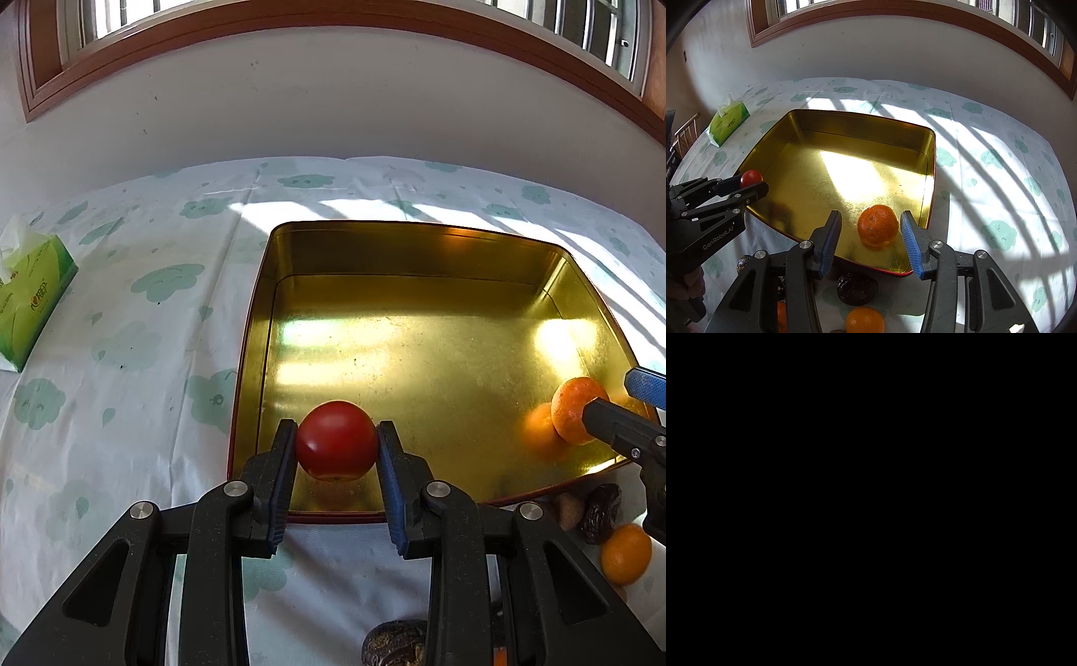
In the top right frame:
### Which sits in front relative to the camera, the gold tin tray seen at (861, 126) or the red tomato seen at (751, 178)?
Looks like the red tomato.

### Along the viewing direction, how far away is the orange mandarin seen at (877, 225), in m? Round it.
0.13 metres or so.

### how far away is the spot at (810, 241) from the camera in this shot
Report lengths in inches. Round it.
The depth is 3 inches.

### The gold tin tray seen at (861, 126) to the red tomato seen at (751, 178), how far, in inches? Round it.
I get 7 inches.

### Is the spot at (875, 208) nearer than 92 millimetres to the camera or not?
no

